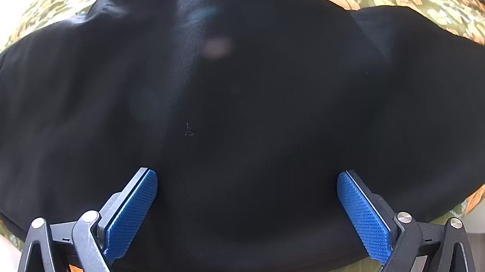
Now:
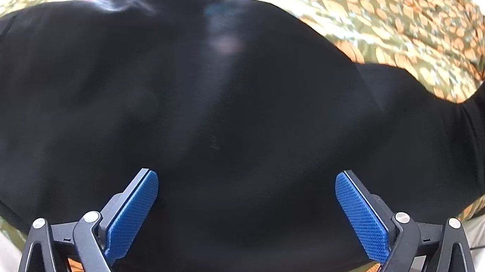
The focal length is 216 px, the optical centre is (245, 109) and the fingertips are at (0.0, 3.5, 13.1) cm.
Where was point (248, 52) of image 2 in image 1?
[225, 26]
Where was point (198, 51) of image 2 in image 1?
[172, 38]
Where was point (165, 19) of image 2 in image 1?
[136, 16]
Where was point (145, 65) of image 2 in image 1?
[117, 64]
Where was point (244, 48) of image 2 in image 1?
[220, 22]
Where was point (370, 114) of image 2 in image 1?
[372, 65]
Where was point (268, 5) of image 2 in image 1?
out of view
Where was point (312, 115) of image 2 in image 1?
[302, 76]
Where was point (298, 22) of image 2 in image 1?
out of view
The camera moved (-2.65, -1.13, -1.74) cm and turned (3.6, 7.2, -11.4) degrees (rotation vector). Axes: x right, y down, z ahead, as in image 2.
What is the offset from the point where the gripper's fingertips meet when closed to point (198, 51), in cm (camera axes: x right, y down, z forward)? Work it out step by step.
In image 1: (172, 38)
Lens distortion: too large to triangulate
Depth ≈ 15.1 cm
Right of the camera ≈ -3.4 cm
Down from the camera ≈ -4.2 cm
Offset = (right, down, depth) - fingertips = (-3.4, -4.2, 15.1) - (0.0, 3.5, 13.1) = (-3.4, -7.7, 2.0) cm
If I closed now, would that point be between the fingertips? no
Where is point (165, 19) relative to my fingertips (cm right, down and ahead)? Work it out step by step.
In image 1: (136, 16)
Lens distortion: too large to triangulate
Depth ≈ 16.2 cm
Right of the camera ≈ -6.8 cm
Down from the camera ≈ -7.7 cm
Offset = (right, down, depth) - fingertips = (-6.8, -7.7, 16.2) - (0.0, 3.5, 13.1) = (-6.8, -11.2, 3.1) cm
If I closed now, would that point be between the fingertips? no
